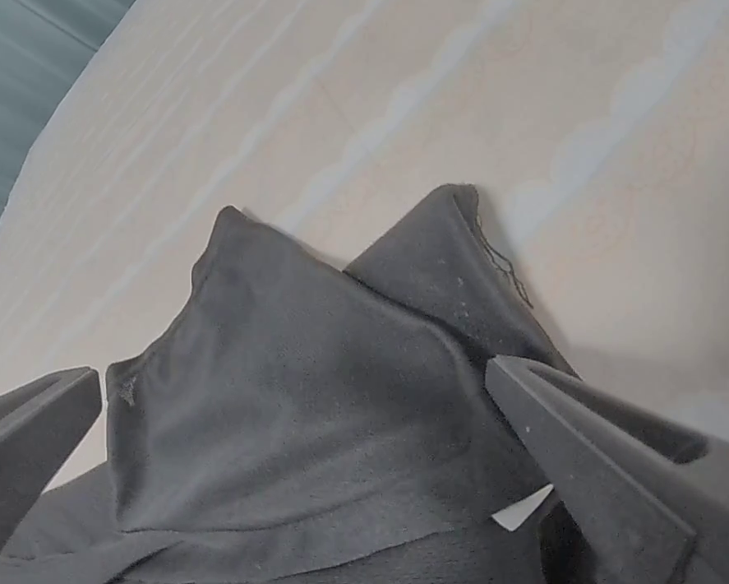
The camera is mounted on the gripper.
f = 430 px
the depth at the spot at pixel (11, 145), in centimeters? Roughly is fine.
The distance between the lens and the spot at pixel (11, 145) is 137 cm.
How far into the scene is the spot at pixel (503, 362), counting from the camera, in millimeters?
From the lens, the spot at pixel (503, 362) is about 102 mm away.
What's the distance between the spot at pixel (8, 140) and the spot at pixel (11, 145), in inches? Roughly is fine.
The straight-line distance between the spot at pixel (8, 140) and the spot at pixel (11, 145) is 1 in.
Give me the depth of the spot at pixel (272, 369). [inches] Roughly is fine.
The spot at pixel (272, 369) is at a depth of 7 in.
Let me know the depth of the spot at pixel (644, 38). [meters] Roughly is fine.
The distance between the lens and the spot at pixel (644, 38) is 0.12 m.
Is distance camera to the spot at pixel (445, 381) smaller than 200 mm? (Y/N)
Y
